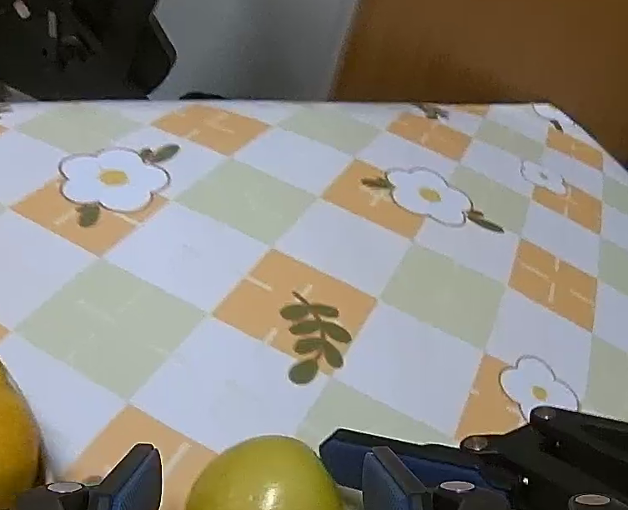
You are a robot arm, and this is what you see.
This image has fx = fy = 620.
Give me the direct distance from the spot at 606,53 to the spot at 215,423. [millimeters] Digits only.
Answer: 497
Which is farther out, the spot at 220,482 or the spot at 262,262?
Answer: spot at 262,262
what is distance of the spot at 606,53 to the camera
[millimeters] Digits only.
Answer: 511
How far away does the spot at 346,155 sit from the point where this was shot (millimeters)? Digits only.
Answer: 369
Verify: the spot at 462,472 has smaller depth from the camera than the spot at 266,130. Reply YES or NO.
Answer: YES
